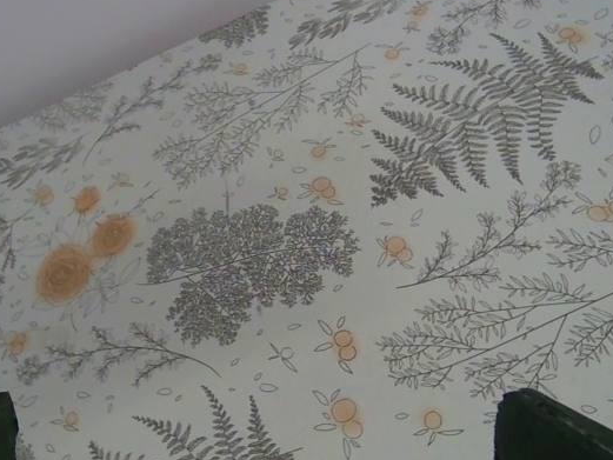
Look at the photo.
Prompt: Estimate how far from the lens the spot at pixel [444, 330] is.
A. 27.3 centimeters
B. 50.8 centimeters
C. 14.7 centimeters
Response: A

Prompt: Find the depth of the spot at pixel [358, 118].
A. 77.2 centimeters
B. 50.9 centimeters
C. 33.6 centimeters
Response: C

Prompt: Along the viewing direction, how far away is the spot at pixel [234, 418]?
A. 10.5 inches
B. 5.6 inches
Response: A

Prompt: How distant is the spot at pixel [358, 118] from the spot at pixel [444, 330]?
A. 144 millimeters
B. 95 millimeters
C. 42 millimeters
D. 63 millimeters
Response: A

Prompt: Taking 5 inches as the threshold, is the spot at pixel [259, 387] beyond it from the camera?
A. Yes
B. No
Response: A

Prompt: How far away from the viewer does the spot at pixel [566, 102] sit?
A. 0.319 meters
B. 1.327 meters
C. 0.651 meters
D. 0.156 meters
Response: A

